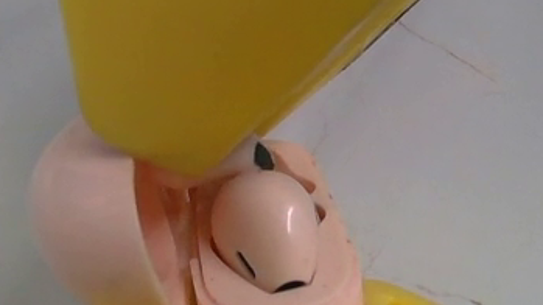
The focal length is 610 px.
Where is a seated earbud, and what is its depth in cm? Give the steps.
Location: (263, 221)
Edge pixels: (264, 171), (264, 290)
Apparent size = 290 − 171 = 119 px
Actual size ≈ 1.3 cm
Depth = focal length × actual size ÷ apparent size = 610 × 1.3 ÷ 119 = 6.7 cm
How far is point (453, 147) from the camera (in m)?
0.243
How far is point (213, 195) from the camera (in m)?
0.079
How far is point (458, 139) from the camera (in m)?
0.246
